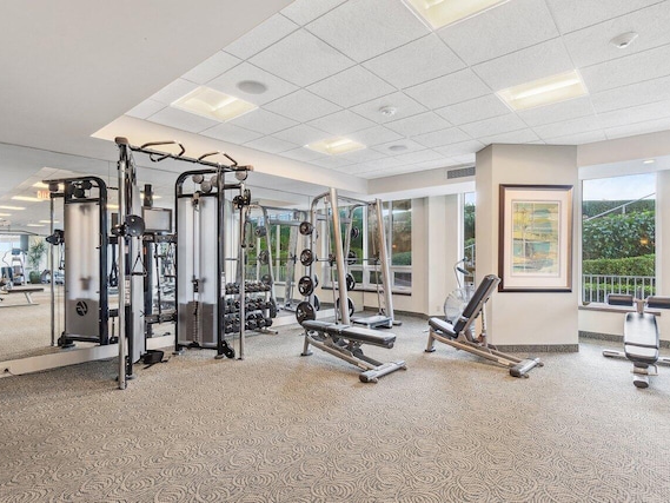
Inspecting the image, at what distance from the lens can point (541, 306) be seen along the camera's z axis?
17.5 ft

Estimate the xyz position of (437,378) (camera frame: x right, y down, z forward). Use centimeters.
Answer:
(108, 135, 410)

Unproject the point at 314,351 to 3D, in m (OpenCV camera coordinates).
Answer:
(-0.27, 1.34, 5.17)

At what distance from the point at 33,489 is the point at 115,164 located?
3.81m

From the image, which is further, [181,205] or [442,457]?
[181,205]

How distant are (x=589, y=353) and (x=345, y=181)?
4.67 m

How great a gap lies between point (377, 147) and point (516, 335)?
324 centimetres

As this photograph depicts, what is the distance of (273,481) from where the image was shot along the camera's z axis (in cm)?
220

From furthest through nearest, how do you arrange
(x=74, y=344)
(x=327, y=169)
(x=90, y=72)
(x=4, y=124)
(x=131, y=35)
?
(x=327, y=169) > (x=74, y=344) > (x=4, y=124) > (x=90, y=72) > (x=131, y=35)

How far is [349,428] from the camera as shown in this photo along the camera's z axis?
2.88m

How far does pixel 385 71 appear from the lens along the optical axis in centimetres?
329

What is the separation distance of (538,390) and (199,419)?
123 inches

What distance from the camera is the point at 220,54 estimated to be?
2.97 metres

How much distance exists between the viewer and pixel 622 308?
512 cm

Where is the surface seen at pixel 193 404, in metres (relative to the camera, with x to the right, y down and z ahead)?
(-1.22, 1.33, 3.32)

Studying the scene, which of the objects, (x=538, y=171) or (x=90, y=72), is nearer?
(x=90, y=72)

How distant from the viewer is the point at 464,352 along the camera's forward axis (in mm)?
5182

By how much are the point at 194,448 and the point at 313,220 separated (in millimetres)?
4809

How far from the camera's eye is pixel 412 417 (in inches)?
122

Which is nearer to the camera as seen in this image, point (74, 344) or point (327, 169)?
point (74, 344)

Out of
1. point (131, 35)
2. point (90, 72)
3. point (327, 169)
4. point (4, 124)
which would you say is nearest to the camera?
point (131, 35)

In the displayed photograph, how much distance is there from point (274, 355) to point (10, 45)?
3.92 metres

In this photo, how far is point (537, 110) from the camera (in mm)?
4135
